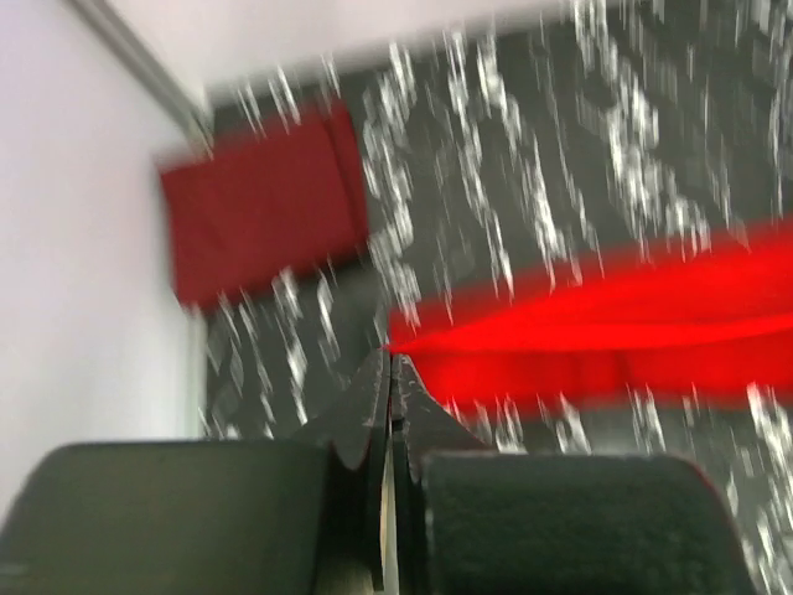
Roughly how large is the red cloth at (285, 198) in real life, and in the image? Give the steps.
Actual span ~ 24.2 cm
Opposite edges: (170, 237), (360, 173)
Span in the image = sqrt((360 - 170)**2 + (237 - 173)**2) = 200 px
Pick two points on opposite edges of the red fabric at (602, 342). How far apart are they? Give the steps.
Actual span ~ 13.9 cm
Opposite edges: (587, 263), (613, 401)
Span in the image = sqrt((613 - 587)**2 + (401 - 263)**2) = 140 px
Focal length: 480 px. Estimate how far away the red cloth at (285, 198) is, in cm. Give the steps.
Depth = focal length * actual span / span in the image = 480 * 24.2 / 200 = 58.1 cm
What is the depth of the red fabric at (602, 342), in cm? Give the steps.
Depth = focal length * actual span / span in the image = 480 * 13.9 / 140 = 47.7 cm
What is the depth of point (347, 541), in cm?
5.8
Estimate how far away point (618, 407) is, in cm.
44.2
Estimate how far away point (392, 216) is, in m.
0.559
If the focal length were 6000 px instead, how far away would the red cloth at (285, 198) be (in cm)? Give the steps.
Depth = focal length * actual span / span in the image = 6000 * 24.2 / 200 = 726.0 cm
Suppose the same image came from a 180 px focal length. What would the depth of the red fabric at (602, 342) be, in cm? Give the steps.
Depth = focal length * actual span / span in the image = 180 * 13.9 / 140 = 17.9 cm
